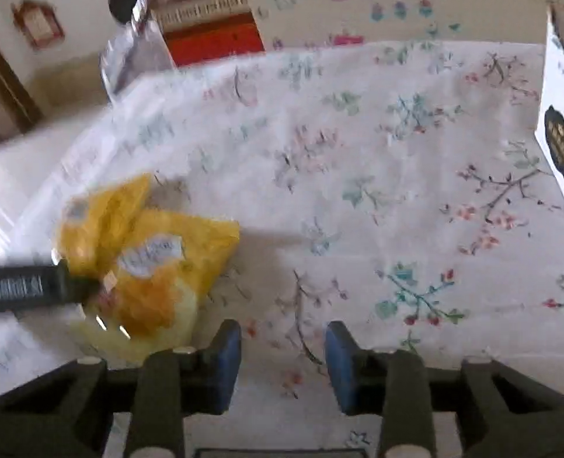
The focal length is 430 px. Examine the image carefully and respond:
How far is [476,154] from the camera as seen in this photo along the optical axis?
0.711 feet

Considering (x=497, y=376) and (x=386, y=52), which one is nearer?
(x=497, y=376)

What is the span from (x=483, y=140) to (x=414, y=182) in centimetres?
5.2

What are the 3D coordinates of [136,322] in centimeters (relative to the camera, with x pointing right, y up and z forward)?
(-6.7, -4.3, 19.1)

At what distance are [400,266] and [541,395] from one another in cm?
11.9

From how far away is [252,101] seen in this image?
30.7 cm

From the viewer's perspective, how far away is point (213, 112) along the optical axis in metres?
0.313

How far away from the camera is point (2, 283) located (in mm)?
122

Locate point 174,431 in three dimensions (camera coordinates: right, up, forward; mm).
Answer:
(-17, -33, 64)

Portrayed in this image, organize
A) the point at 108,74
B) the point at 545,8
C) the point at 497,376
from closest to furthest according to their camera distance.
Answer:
the point at 497,376, the point at 545,8, the point at 108,74

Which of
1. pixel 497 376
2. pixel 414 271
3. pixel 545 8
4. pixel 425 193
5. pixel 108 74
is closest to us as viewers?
pixel 497 376

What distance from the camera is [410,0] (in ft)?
0.913

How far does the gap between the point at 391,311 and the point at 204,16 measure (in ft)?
1.602

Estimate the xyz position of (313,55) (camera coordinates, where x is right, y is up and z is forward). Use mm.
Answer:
(24, 135, 320)

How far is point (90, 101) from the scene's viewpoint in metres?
1.074

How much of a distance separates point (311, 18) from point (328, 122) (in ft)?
0.362

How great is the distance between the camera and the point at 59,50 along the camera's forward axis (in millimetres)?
1002

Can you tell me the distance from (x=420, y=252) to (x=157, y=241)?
13.1cm

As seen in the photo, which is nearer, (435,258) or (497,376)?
(497,376)

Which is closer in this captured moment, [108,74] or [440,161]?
[440,161]

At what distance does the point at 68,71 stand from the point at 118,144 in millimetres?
927

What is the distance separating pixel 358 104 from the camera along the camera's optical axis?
0.883 ft

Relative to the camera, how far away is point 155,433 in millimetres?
62
